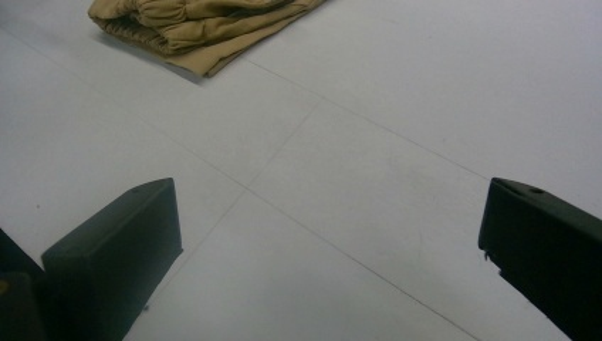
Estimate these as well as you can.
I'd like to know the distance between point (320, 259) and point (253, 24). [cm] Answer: About 20.0 centimeters
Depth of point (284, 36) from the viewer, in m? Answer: About 0.272 meters
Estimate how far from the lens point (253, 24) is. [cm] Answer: About 26.1 centimeters
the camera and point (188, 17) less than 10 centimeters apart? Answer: No
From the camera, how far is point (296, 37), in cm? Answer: About 27.0 centimeters
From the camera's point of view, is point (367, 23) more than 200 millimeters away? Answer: Yes
